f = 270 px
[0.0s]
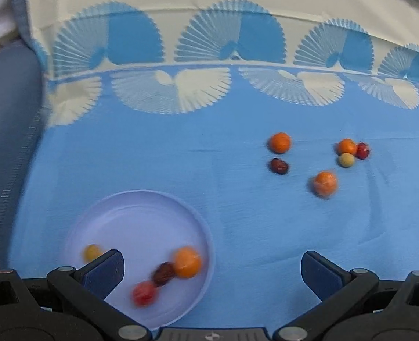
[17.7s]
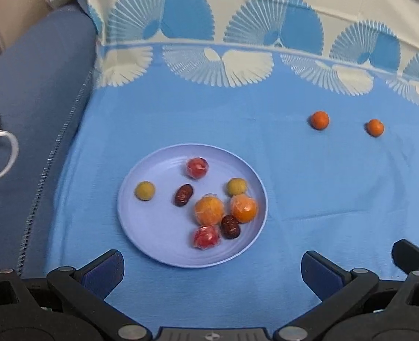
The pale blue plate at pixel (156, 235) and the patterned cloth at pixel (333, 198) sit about 269 millimetres from each other.
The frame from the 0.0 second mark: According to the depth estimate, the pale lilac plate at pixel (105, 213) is 365 millimetres from the camera.
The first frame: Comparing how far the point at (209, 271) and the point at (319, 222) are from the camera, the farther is the point at (319, 222).
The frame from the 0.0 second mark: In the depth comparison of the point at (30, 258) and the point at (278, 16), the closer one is the point at (30, 258).
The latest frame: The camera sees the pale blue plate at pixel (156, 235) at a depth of 340 millimetres.
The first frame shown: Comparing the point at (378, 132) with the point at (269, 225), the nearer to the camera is the point at (269, 225).
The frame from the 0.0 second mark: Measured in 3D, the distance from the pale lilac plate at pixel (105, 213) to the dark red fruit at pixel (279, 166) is 277 millimetres.
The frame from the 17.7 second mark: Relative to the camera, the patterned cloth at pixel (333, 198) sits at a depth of 394 millimetres.
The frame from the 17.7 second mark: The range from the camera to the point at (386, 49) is 649 millimetres.
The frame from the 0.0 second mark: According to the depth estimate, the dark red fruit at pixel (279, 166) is 431 millimetres from the camera.
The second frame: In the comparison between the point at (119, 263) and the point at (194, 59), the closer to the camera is the point at (119, 263).
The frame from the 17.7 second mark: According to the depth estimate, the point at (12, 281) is 72 millimetres from the camera.
